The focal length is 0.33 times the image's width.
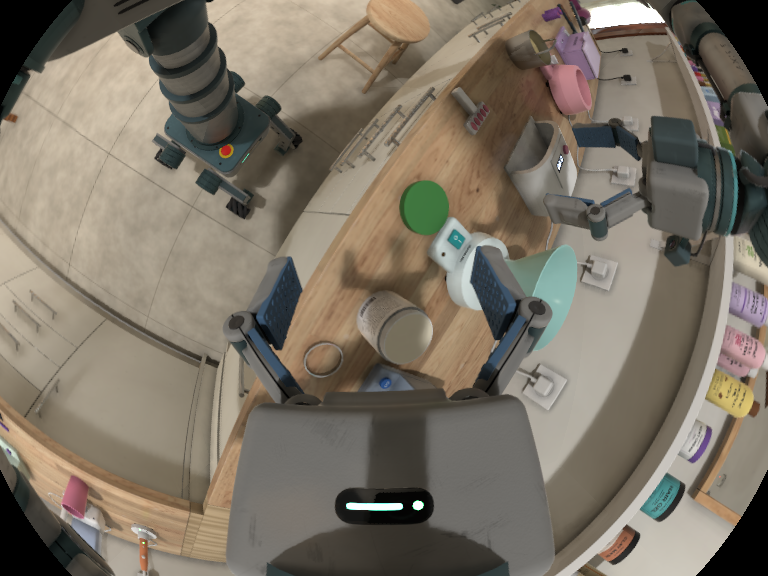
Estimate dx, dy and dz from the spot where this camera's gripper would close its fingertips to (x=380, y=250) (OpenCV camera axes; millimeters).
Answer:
(-6, -46, 248)

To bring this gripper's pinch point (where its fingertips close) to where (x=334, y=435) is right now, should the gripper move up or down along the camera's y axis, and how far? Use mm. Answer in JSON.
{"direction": "down", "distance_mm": 43}

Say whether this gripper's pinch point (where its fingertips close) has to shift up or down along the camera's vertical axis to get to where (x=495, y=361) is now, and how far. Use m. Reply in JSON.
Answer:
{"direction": "down", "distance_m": 0.035}

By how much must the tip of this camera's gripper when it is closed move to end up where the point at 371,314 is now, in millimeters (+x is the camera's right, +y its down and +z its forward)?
(-18, 48, 224)

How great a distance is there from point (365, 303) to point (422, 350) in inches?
4.35

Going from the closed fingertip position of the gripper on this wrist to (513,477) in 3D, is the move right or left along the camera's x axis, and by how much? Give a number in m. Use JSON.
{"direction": "right", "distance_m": 0.026}

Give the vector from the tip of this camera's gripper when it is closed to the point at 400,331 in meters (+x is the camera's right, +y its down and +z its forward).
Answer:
(0.021, 0.068, 0.197)

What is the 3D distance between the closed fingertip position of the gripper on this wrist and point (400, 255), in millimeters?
271

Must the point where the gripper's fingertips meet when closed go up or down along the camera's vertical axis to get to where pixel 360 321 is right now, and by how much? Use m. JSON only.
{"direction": "down", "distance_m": 0.061}

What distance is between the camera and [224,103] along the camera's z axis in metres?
0.388

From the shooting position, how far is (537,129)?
1.534 ft

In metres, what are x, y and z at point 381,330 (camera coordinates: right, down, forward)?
(-0.003, 0.056, 0.333)

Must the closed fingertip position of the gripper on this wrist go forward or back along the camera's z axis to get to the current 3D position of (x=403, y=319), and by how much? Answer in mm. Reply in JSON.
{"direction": "forward", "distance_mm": 193}

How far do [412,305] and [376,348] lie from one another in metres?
0.077

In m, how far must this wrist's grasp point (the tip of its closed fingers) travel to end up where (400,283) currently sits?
0.284

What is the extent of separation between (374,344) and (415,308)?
7.5cm

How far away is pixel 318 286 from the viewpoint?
0.355m

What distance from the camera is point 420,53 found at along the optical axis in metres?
1.109

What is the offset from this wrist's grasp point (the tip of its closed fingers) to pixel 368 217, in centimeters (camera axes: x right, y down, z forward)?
(-2.3, -9.1, 22.3)

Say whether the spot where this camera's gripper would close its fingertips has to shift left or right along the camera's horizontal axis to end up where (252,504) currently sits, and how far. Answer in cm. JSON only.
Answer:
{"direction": "left", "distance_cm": 2.8}
